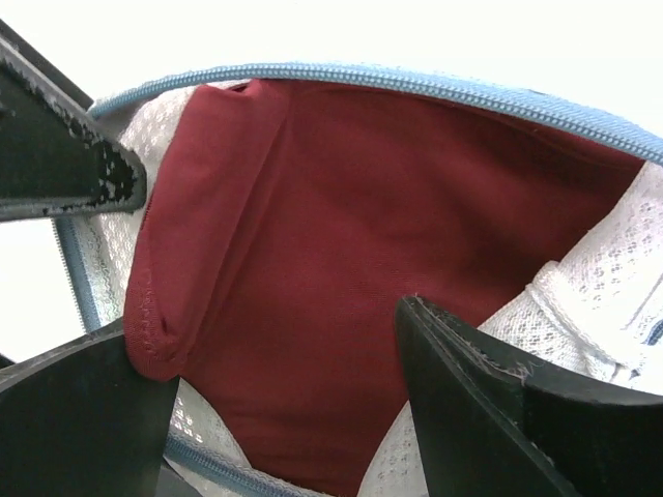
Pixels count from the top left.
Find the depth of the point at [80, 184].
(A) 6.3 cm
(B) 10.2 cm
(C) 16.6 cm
B
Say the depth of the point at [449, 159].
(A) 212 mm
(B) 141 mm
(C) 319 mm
B
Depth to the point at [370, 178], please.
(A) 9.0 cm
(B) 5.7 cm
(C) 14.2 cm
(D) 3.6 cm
C
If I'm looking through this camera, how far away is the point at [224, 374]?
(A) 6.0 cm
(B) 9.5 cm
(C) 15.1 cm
C
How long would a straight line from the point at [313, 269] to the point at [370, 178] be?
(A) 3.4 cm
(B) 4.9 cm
A
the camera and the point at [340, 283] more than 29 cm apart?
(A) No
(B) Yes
A
